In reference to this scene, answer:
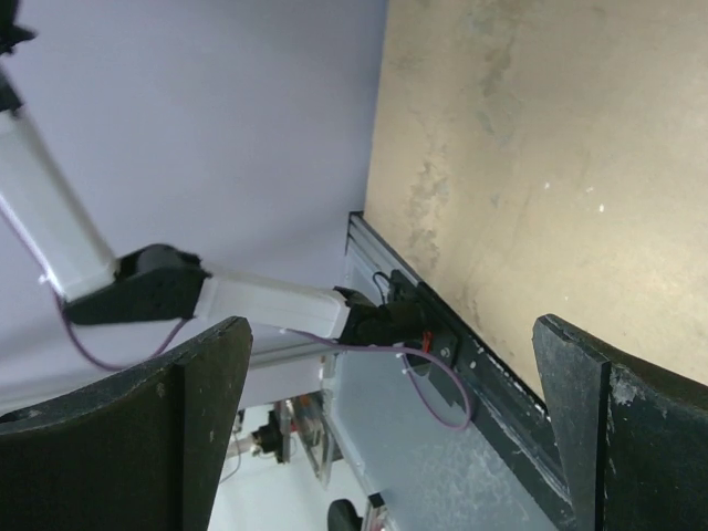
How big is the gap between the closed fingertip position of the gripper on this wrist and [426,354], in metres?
0.58

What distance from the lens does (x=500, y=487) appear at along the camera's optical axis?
605 millimetres

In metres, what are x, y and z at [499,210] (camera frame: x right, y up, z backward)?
(0.174, 0.065, -0.557)

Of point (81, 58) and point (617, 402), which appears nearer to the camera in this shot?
point (617, 402)

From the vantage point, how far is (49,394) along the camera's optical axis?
0.90 meters

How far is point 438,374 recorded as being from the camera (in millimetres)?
715

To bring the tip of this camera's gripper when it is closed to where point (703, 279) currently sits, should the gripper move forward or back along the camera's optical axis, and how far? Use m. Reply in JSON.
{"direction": "forward", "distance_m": 0.197}

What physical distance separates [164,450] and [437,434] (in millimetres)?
701

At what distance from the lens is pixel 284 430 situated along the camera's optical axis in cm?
188.1

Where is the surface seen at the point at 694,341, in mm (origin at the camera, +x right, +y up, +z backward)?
(273, -61, -357)

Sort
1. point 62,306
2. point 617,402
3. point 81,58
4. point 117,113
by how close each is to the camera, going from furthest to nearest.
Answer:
1. point 117,113
2. point 81,58
3. point 62,306
4. point 617,402

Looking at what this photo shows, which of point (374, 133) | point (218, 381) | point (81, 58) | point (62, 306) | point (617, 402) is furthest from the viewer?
point (374, 133)

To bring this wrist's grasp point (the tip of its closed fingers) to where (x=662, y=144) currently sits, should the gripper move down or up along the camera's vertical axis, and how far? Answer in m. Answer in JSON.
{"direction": "up", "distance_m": 0.116}

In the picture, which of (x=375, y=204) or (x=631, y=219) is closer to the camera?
(x=631, y=219)

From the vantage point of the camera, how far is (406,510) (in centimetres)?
87.7

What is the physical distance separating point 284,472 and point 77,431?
264.0 centimetres

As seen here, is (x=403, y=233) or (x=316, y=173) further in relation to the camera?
(x=316, y=173)

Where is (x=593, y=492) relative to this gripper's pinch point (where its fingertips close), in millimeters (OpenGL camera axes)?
(41, -33, 49)

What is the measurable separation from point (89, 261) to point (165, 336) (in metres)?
0.46

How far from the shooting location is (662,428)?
7.3cm

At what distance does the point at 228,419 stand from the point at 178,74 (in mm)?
696

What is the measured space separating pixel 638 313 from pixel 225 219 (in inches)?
26.36

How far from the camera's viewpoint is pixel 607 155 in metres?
0.41

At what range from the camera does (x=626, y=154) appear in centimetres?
39.4

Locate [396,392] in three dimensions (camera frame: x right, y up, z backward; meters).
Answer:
(0.078, -0.228, -0.856)

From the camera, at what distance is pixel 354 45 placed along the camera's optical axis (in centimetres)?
77.9

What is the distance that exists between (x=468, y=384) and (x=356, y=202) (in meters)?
0.44
